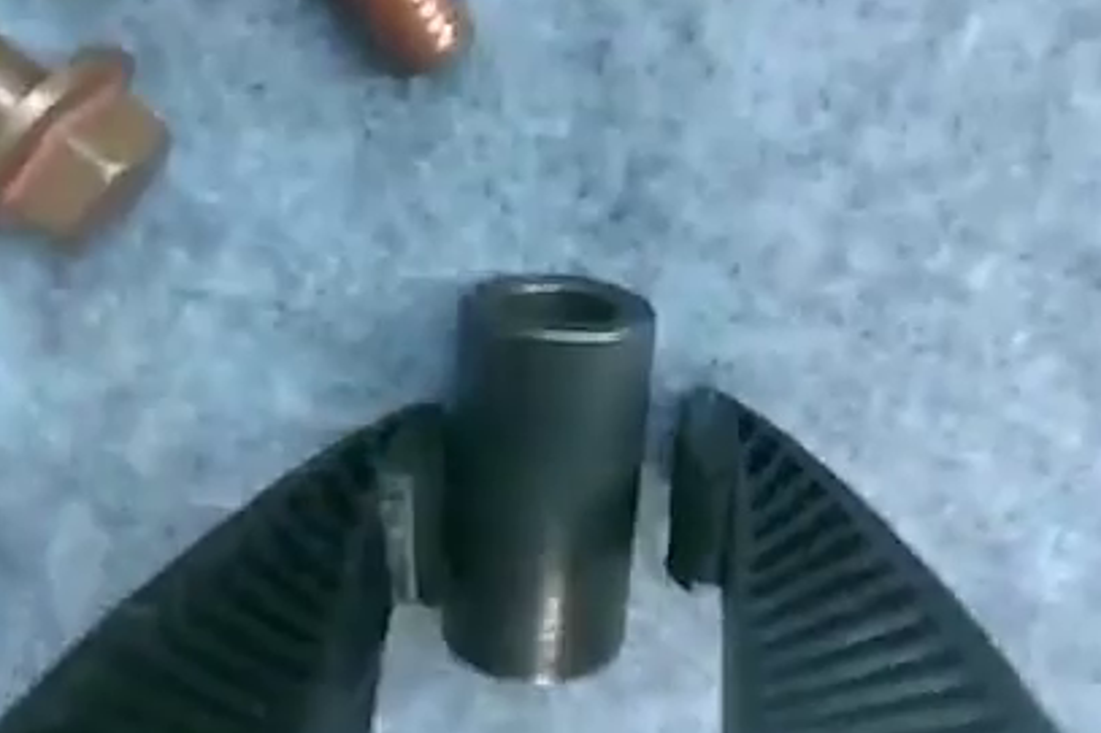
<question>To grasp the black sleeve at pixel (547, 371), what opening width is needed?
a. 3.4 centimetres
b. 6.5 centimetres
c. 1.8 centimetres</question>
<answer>c</answer>
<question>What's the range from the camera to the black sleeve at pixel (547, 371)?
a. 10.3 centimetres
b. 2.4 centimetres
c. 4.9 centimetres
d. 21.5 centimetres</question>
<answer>a</answer>
